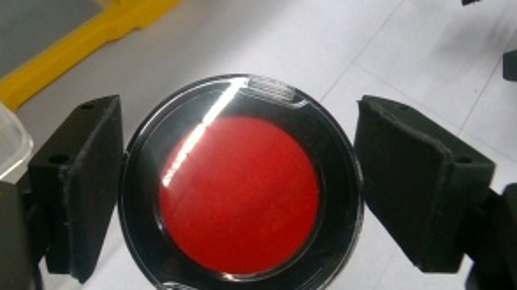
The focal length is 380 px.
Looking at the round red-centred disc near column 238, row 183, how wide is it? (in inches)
Best guess: 1.4 inches.

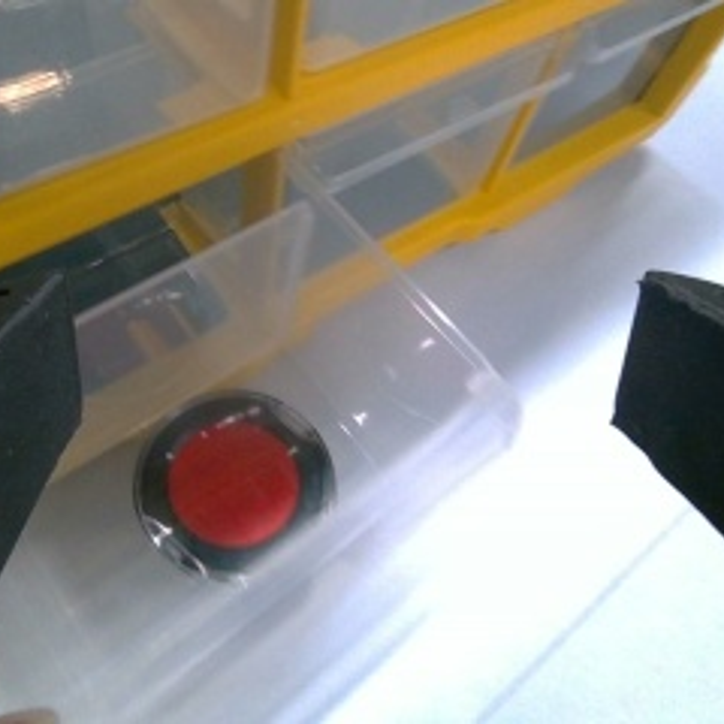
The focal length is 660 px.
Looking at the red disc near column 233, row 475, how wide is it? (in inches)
Best guess: 1.5 inches.

